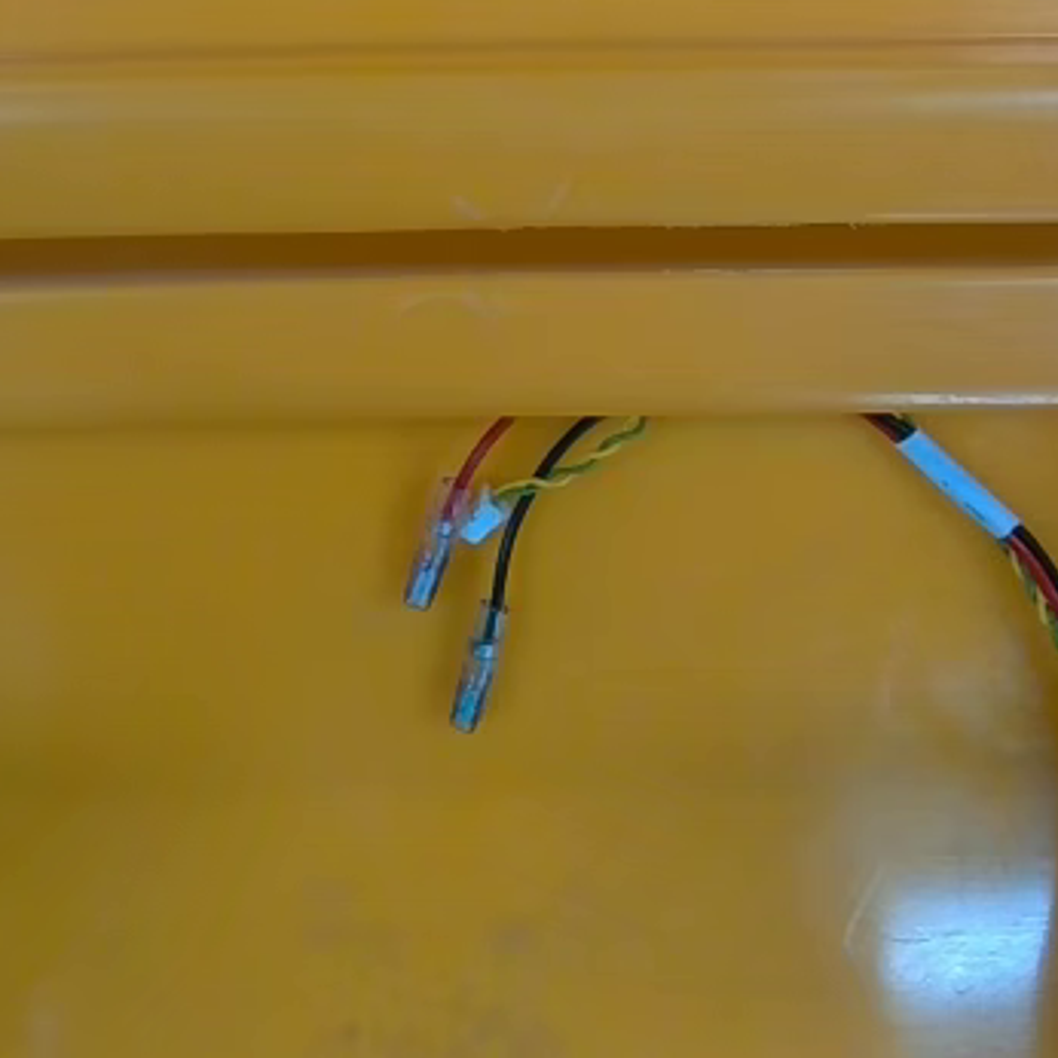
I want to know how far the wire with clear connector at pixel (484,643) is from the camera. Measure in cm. 20.5
